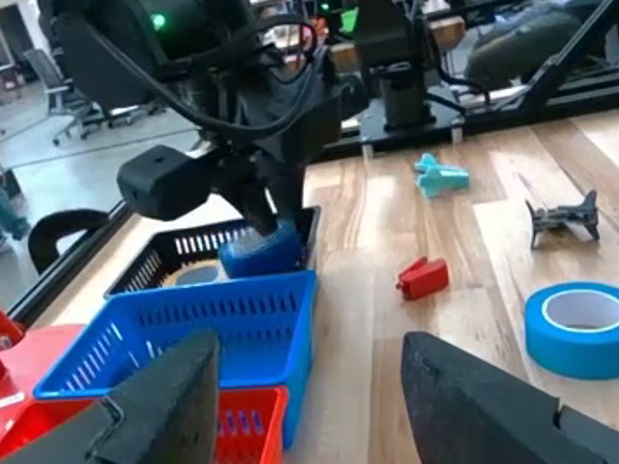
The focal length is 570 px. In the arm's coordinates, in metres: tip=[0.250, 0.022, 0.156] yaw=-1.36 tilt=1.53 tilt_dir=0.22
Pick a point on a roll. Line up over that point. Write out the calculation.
Roll: pixel (264, 250)
Spot straight below the gripper: below the image
Gap right in the image ≈ -0.031 m
Gap up in the image ≈ 0.302 m
Image right, in the arm's axes = (cos(yaw), sin(yaw)) = (cos(-1.36), sin(-1.36)) = (0.209, -0.978)
Image up, in the arm's axes = (-sin(yaw), cos(yaw)) = (0.978, 0.209)
Move = gap right × image right + gap up × image up = -0.031 × (0.209, -0.978) + 0.302 × (0.978, 0.209) = (0.289, 0.093) m
Target = tip + move = (0.250, 0.022) + (0.289, 0.093) = (0.539, 0.115) m
Length of the move = √(0.289² + 0.093²) = 0.304 m
Lined up already (within 0.02 m)? 0.304 ≥ 0.02, so no
